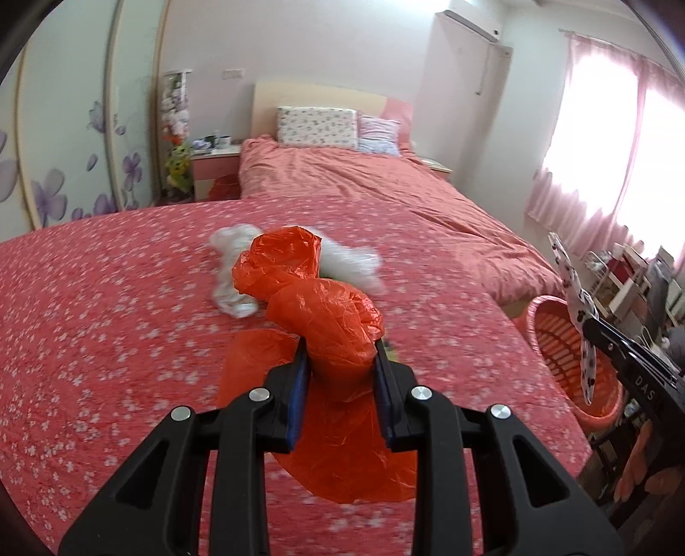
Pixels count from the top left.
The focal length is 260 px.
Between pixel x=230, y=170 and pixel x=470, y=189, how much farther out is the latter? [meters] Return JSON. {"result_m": 1.16}
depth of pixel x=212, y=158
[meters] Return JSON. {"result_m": 1.69}
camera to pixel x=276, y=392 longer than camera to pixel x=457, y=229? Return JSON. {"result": false}
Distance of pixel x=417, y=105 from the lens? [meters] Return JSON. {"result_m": 2.24}
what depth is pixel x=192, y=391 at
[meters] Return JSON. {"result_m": 0.18}
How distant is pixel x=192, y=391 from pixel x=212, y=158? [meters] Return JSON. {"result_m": 2.02}
